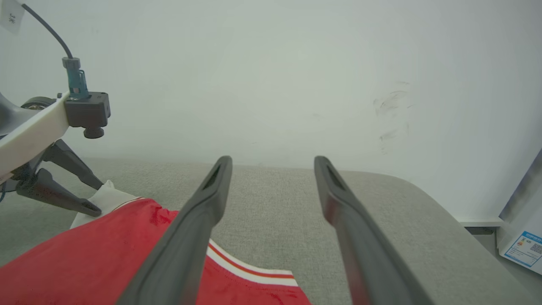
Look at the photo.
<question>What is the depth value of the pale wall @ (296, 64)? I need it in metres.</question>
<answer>0.497 metres</answer>
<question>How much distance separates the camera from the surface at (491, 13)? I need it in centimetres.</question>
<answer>44.3 centimetres</answer>
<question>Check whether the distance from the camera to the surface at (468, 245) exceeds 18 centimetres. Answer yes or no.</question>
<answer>Yes</answer>
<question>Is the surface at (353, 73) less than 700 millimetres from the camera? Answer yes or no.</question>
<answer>Yes</answer>
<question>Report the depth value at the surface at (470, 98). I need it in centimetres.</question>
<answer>52.7 centimetres</answer>
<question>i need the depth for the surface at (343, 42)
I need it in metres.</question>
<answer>0.477 metres</answer>
